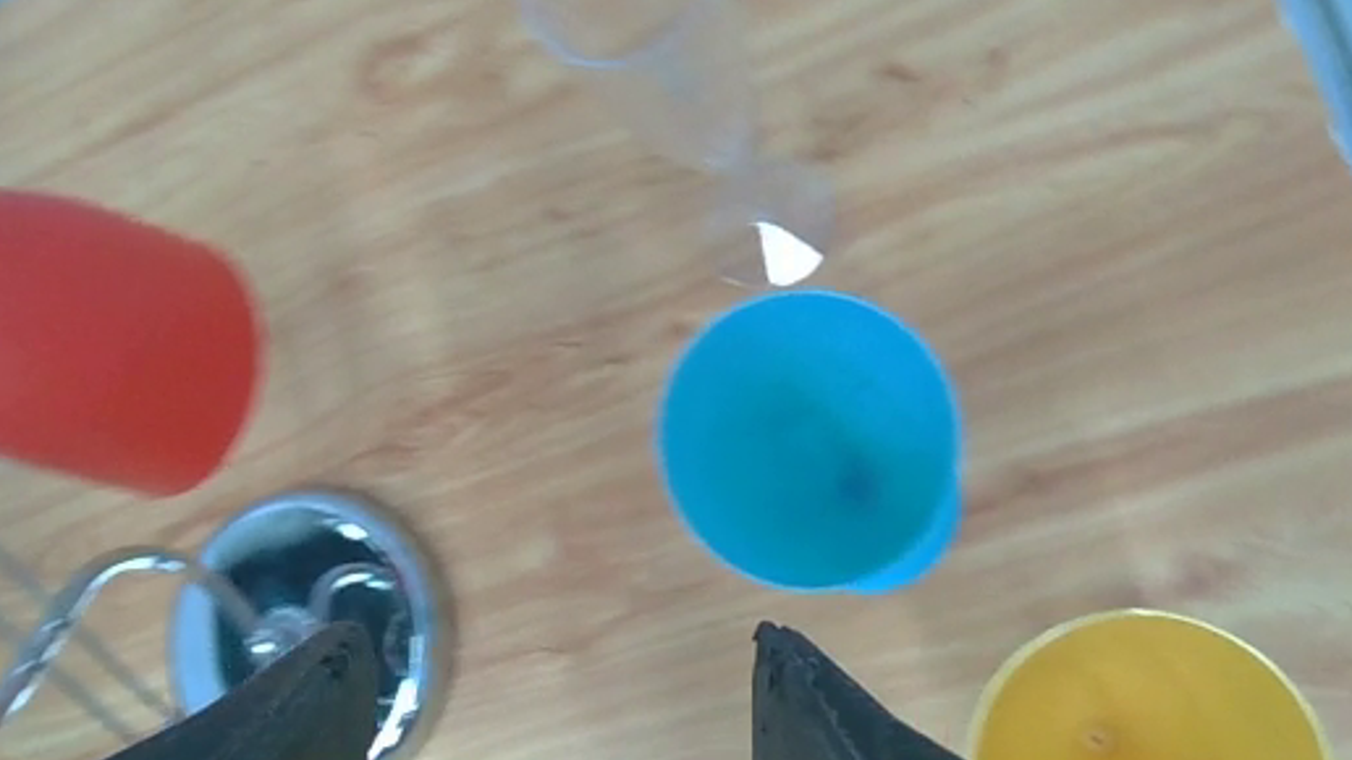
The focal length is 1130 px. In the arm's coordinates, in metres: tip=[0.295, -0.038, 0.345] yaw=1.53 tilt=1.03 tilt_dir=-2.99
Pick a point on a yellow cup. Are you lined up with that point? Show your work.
Yellow cup: pixel (1148, 729)
Spot straight below the gripper: (831, 656)
Error right in the image ≈ 0.097 m
Error up in the image ≈ -0.020 m
Image right, in the arm's axes = (cos(yaw), sin(yaw)) = (cos(1.53), sin(1.53)) = (0.041, 0.999)
Image up, in the arm's axes = (-sin(yaw), cos(yaw)) = (-0.999, 0.041)
Move = error right · image right + error up · image up = 0.097 · (0.041, 0.999) + (-0.020) · (-0.999, 0.041) = (0.024, 0.096) m
Goal = tip + move = (0.295, -0.038) + (0.024, 0.096) = (0.319, 0.058) m
Length of the move = √(0.024² + 0.096²) = 0.099 m
Lined up (within 0.02 m)? 0.099 ≥ 0.02, so no
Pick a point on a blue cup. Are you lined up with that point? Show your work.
Blue cup: pixel (810, 415)
Spot straight below the gripper: (831, 656)
Error right in the image ≈ 0.006 m
Error up in the image ≈ 0.082 m
Image right, in the arm's axes = (cos(yaw), sin(yaw)) = (cos(1.53), sin(1.53)) = (0.041, 0.999)
Image up, in the arm's axes = (-sin(yaw), cos(yaw)) = (-0.999, 0.041)
Move = error right · image right + error up · image up = 0.006 · (0.041, 0.999) + 0.082 · (-0.999, 0.041) = (-0.082, 0.009) m
Goal = tip + move = (0.295, -0.038) + (-0.082, 0.009) = (0.213, -0.029) m
Length of the move = √((-0.082)² + 0.009²) = 0.082 m
Lined up (within 0.02 m)? 0.082 ≥ 0.02, so no
